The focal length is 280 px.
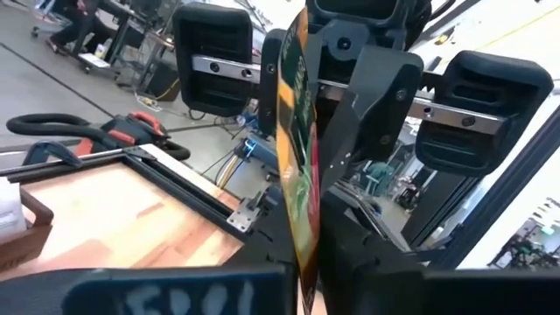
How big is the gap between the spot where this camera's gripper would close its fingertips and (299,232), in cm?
3.9

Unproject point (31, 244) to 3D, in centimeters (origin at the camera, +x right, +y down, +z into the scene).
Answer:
(-29.3, 9.8, 32.6)

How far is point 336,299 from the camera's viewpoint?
0.071 meters

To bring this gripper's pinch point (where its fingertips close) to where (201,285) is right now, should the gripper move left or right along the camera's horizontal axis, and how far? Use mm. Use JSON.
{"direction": "left", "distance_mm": 20}

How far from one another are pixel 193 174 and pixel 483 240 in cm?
69.2

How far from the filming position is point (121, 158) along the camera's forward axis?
0.638 metres

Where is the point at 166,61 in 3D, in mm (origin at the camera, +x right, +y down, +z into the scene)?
(-1584, -1350, 3858)

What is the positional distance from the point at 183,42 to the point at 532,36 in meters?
3.566

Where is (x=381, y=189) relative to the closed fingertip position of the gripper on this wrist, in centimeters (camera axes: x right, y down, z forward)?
(153.9, 43.8, 433.7)

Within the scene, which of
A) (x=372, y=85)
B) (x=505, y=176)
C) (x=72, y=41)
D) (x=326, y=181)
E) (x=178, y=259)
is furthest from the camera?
(x=72, y=41)

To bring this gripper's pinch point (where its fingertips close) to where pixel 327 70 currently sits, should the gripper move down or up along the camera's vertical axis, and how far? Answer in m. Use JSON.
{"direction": "up", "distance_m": 0.068}

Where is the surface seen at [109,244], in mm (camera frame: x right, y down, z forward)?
(-261, 127, 425)

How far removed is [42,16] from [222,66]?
4617 millimetres

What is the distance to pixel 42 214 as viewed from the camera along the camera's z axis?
33.3cm

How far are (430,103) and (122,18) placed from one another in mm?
4350

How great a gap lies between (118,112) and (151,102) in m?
0.828

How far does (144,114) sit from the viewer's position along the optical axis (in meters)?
1.683

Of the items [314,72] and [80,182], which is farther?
[80,182]

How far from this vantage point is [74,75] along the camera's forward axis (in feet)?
10.765

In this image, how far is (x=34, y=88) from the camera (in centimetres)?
250.8

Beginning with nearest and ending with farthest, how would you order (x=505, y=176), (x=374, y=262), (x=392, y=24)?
(x=374, y=262)
(x=392, y=24)
(x=505, y=176)

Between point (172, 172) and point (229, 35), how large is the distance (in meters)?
0.599

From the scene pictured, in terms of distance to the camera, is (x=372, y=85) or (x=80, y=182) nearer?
(x=372, y=85)

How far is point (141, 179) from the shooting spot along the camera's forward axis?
2.052ft

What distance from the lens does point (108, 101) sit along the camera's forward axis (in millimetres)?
3167

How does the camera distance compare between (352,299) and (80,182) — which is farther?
(80,182)

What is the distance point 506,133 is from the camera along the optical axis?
0.456 feet
